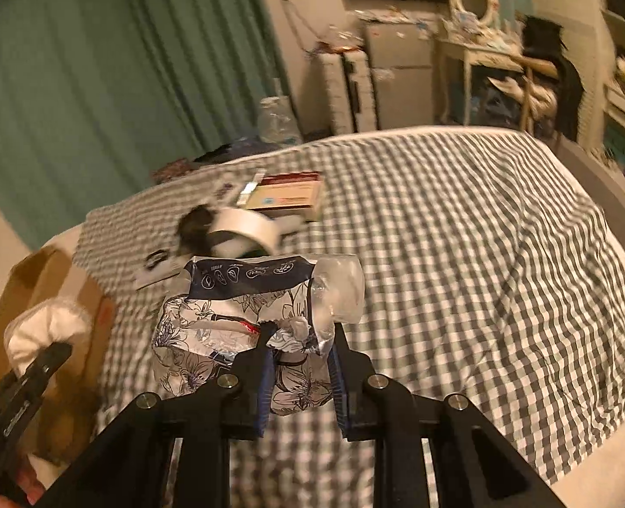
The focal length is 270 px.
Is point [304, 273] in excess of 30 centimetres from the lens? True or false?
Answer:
false
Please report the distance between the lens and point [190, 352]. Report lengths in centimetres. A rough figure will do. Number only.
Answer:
10
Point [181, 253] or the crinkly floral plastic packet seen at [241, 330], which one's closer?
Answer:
crinkly floral plastic packet seen at [241, 330]
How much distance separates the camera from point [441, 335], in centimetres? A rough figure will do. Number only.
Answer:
23
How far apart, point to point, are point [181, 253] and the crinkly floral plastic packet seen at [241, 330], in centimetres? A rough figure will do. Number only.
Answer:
31
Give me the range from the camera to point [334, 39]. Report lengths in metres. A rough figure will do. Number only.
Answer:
1.21
